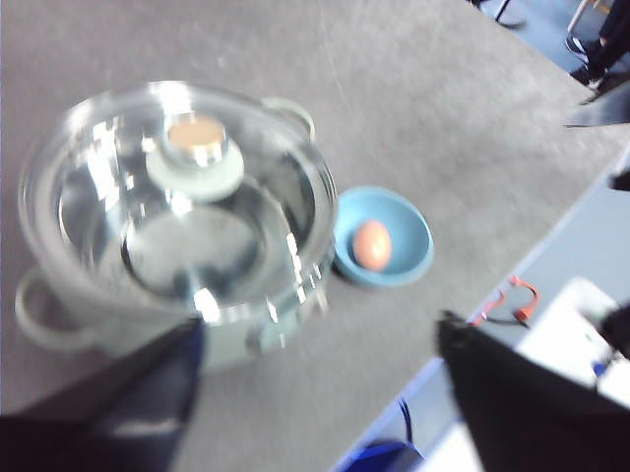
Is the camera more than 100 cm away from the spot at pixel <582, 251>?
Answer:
yes
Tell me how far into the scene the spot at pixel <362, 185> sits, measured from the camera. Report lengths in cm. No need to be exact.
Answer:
59 cm
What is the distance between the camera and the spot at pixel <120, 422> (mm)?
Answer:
85 mm
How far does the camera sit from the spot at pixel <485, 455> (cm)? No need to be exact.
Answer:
10 cm
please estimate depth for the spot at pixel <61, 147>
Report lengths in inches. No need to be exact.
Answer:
14 in
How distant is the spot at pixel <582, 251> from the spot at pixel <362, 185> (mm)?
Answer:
1470 mm
